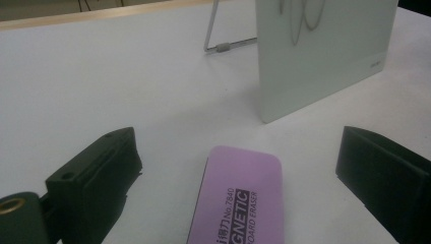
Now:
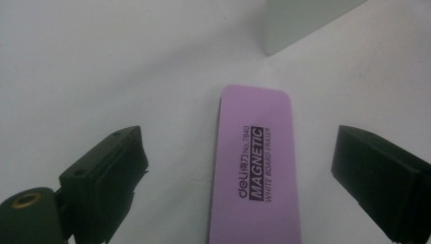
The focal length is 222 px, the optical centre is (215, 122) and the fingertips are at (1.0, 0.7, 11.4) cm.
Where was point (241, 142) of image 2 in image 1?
[223, 206]
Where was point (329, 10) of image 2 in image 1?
[324, 86]
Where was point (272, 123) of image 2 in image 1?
[260, 187]
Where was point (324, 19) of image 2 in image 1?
[320, 94]
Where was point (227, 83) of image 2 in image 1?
[216, 145]
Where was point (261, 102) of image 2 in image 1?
[250, 164]
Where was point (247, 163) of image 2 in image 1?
[227, 230]
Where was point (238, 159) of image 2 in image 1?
[217, 224]
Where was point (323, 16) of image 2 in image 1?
[319, 91]
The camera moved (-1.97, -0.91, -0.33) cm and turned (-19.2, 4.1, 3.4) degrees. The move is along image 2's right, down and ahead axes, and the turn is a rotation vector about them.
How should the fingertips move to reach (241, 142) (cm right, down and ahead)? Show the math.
In image 1: (223, 206)
Lens distortion: small
With the camera's turn undone = (223, 206) rotated by (19.2, -4.1, -3.4) degrees = (209, 128)
Disparity in x = 209 - 241 = -32 px
Pixels from centre = 209 - 215 = -6 px
Depth = (focal length * move right - pixels from centre * move ahead) / disparity = (222 * (-1.97) - (-6) * (-0.33)) / (-32) = (-437.34 - 1.98) / (-32) = -439.32 / (-32) = 13.7 cm
Right of the camera = (x - centre x) * depth / focal length = (241 - 215) * 13.7 / 222 = 1.6 cm
Down from the camera = (y - centre y) * depth / focal length = (142 - 122) * 13.7 / 222 = 1.2 cm
Offset = (right, down, depth) - fingertips = (1.6, 1.2, 13.7) - (1.0, 0.7, 11.4) = (0.6, 0.5, 2.3) cm
Between the fingers? no
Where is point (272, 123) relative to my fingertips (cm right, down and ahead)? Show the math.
In image 1: (260, 187)
Lens distortion: small
With the camera's turn undone = (260, 187) rotated by (19.2, -4.1, -3.4) degrees = (244, 108)
Disparity in x = 244 - 272 = -28 px
Pixels from centre = 244 - 215 = 29 px
Depth = (focal length * move right - pixels from centre * move ahead) / disparity = (222 * (-1.97) - 29 * (-0.33)) / (-28) = (-437.34 - (-9.57)) / (-28) = -427.77 / (-28) = 15.3 cm
Right of the camera = (x - centre x) * depth / focal length = (272 - 215) * 15.3 / 222 = 3.9 cm
Down from the camera = (y - centre y) * depth / focal length = (123 - 122) * 15.3 / 222 = 0.1 cm
Offset = (right, down, depth) - fingertips = (3.9, 0.1, 15.3) - (1.0, 0.7, 11.4) = (2.9, -0.6, 3.9) cm
Between the fingers? no
